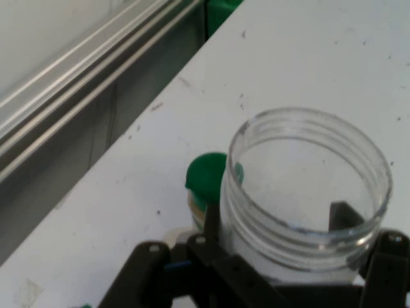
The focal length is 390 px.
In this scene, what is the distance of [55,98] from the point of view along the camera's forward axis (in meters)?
0.49

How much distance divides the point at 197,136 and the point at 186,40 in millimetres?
528

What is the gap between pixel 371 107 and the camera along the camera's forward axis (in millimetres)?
426

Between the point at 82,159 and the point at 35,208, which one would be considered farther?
the point at 82,159

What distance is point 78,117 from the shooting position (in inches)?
24.93

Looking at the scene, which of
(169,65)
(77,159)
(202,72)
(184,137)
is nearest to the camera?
(184,137)

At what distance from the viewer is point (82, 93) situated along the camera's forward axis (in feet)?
1.73

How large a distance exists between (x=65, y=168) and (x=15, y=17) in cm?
25.7

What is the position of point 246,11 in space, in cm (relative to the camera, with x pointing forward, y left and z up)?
(57.6, -6.2, 21.0)

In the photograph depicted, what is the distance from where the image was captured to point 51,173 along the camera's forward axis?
625 mm

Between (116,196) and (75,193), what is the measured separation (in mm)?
39

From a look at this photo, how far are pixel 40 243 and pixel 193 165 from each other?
17.0 cm

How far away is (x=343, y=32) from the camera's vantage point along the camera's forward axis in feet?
1.72

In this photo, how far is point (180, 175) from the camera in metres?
0.38

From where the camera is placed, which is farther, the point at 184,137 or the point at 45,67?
the point at 45,67

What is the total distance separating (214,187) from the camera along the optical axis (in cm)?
24.0

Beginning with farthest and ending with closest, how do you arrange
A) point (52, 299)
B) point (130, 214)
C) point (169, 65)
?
point (169, 65)
point (130, 214)
point (52, 299)

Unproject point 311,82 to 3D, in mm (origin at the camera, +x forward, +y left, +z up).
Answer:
(459, -126, 84)

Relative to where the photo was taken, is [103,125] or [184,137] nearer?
[184,137]

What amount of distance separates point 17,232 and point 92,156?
18.1cm

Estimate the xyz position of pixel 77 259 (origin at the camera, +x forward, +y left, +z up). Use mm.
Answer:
(322, 106, -86)

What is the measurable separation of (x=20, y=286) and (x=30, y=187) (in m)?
0.31

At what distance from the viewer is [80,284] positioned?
307 mm
